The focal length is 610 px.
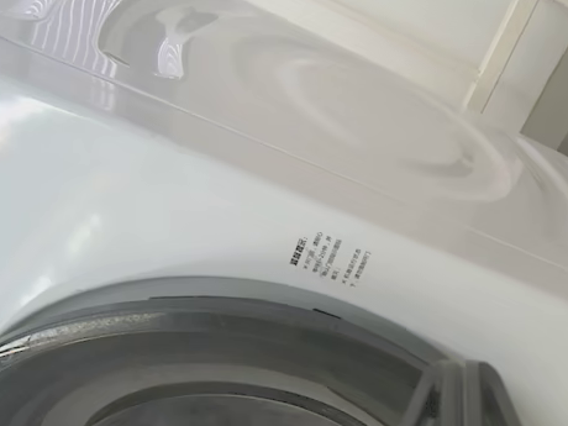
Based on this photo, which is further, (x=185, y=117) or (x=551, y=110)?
(x=551, y=110)

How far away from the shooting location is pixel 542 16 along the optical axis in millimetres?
1089

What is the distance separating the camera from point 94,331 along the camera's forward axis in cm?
39.1

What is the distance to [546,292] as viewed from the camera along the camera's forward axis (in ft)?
1.233

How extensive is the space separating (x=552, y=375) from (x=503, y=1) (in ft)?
2.824

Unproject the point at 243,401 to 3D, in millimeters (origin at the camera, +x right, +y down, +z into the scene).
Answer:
(-30, 139, 451)

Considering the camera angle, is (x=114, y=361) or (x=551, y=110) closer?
(x=114, y=361)

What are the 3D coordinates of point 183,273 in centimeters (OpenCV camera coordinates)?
(-6.2, 4.0, 40.8)

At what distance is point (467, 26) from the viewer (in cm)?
109.8

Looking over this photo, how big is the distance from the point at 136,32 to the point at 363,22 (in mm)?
710

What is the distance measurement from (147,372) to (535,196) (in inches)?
14.15

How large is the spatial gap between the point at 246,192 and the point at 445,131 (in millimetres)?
286

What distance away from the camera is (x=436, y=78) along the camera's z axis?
3.737ft

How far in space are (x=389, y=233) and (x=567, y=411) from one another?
0.206 m

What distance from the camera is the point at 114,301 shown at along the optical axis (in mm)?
400

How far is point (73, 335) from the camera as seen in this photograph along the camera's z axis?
1.297ft

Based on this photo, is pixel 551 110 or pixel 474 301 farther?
pixel 551 110

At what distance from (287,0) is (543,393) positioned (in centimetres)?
90.5

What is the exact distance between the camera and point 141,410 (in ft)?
1.526

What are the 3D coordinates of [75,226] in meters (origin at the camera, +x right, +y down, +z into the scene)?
(-0.122, 0.010, 0.403)

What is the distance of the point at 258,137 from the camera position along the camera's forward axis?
41.7 cm
